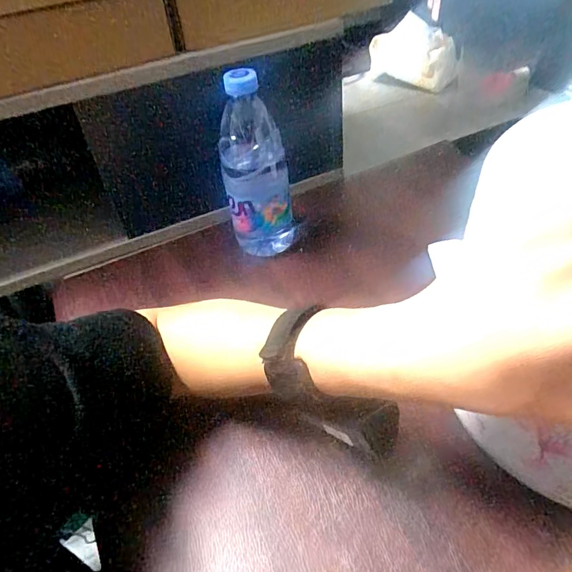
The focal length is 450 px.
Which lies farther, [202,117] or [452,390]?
[202,117]

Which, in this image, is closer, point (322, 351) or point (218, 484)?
point (322, 351)

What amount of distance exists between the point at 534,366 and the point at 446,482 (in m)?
0.18

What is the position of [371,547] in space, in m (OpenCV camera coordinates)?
(0.058, 0.176, 0.302)

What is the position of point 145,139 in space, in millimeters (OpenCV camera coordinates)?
(-150, -157, 480)

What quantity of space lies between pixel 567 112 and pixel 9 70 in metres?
0.46

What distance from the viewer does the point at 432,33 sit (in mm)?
852

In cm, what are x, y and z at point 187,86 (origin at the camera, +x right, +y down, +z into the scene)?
(-9.7, -19.5, 43.9)

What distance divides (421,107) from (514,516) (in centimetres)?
77.7

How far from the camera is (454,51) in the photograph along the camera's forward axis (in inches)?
32.37

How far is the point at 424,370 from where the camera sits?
0.681ft

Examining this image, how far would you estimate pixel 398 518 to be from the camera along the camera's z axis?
12.36 inches

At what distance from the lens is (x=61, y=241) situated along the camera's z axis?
1.743 ft

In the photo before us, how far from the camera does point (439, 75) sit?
33.53 inches

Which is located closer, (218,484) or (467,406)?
(467,406)

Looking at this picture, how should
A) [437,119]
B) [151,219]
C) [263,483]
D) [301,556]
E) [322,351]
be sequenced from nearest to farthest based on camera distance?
[322,351] < [301,556] < [263,483] < [151,219] < [437,119]

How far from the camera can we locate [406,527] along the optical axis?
1.014 feet

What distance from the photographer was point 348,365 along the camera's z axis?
234mm

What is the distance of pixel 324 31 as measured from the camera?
1.757ft

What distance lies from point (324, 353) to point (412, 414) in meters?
0.14

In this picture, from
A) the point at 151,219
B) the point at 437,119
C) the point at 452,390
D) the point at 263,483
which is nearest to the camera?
the point at 452,390

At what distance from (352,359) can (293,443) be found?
0.502 ft

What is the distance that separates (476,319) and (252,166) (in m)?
0.34
